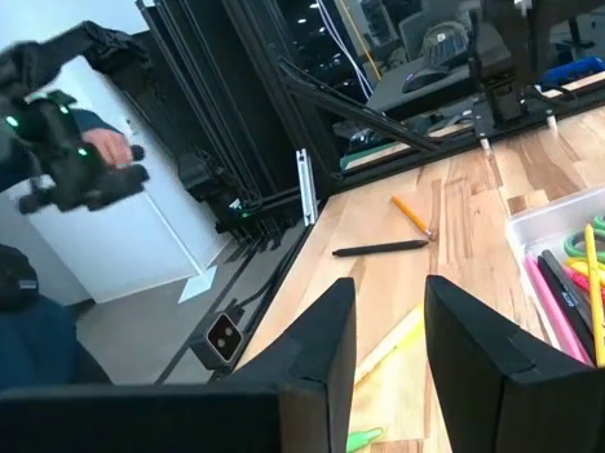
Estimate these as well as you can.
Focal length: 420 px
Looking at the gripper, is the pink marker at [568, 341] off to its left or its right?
right
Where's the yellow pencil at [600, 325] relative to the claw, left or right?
right
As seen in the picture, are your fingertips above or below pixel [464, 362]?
above
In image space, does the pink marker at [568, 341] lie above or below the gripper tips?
below
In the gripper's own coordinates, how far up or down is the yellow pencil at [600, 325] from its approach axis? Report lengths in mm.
down 112 millimeters
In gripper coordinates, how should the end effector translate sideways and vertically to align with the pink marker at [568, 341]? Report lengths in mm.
right 144 millimeters and down 128 millimeters
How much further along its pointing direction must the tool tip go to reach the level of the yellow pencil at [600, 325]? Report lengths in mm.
146 millimeters
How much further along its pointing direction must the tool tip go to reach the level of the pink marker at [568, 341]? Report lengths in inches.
6.0 inches
